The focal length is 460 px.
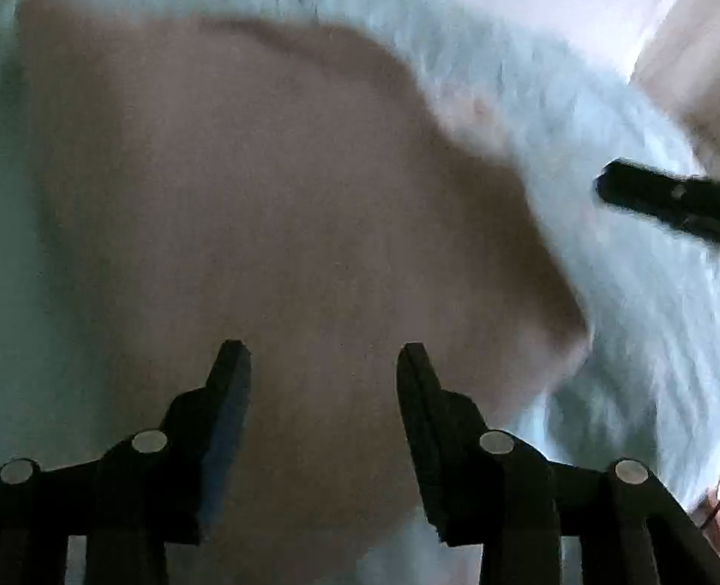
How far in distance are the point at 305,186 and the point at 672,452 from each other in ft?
0.967

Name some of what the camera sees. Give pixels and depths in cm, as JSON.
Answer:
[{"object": "small pink garment", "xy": [256, 196], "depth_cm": 17.9}]

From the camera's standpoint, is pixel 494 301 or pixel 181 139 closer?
pixel 181 139

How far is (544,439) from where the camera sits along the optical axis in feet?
0.755

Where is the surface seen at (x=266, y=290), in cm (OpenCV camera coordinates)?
(-3.3, 0.0, 16.4)

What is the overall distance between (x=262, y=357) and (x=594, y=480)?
110 mm

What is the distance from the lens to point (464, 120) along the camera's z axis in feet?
1.323

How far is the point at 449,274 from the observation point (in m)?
0.214

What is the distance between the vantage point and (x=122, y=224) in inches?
5.72

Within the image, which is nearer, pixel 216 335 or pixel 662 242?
pixel 216 335

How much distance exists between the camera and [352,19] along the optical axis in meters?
0.398

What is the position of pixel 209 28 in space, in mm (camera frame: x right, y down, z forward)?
(-93, -163, 244)

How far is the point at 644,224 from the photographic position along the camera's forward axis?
0.409 m

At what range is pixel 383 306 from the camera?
19.0 cm

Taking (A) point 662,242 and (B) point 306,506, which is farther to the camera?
(A) point 662,242

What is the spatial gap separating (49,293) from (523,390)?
0.681ft

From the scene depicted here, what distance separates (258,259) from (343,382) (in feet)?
0.179

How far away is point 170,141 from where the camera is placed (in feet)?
0.553
